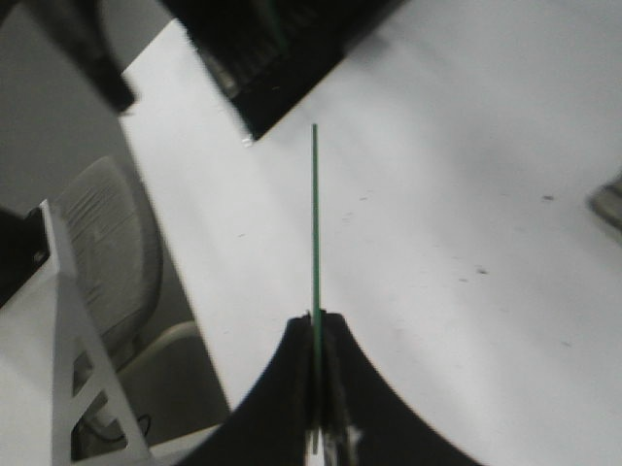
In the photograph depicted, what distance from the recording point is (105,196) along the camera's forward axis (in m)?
1.067

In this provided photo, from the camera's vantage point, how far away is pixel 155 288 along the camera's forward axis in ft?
2.932

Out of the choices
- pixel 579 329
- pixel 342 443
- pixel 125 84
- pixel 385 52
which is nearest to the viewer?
pixel 342 443

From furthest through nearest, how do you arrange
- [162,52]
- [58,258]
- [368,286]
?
[162,52]
[58,258]
[368,286]

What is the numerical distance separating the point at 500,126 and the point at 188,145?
26.4 cm

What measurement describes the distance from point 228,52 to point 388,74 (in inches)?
5.56

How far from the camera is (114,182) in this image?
3.510 ft

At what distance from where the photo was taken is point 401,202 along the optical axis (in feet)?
0.936

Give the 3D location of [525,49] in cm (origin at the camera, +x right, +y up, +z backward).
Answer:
(12.8, 10.2, -28.4)

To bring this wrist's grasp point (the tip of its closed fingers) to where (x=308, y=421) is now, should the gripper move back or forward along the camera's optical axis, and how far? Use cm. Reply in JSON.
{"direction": "back", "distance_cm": 3.9}

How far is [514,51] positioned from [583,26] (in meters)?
0.037

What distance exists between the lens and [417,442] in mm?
65

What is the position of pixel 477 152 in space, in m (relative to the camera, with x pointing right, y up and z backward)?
(0.096, 0.039, -0.272)

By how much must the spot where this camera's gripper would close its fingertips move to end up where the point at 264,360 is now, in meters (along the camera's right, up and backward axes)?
(-0.029, -0.052, -0.175)

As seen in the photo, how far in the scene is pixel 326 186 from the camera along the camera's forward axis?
321 mm

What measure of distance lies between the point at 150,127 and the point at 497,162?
1.101 ft

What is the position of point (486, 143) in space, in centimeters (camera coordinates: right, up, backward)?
(10.1, 4.5, -27.2)

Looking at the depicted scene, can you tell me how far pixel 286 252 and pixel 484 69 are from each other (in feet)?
0.550

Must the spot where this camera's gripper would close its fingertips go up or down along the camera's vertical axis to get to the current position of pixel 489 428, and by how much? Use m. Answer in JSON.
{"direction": "down", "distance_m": 0.060}

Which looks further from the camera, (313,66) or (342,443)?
(313,66)

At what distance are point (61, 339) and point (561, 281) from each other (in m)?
0.439

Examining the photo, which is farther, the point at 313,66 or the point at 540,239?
the point at 313,66

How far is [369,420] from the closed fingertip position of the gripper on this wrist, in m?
0.046

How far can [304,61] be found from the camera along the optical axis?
13.96 inches

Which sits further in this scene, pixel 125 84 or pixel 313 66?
pixel 313 66

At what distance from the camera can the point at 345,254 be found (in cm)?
29.1

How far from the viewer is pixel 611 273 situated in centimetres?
21.4
